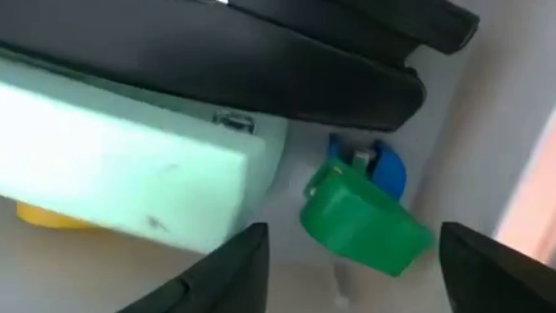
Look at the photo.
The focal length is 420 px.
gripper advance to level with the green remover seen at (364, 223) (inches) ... 0.8
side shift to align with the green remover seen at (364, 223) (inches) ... right by 0.2
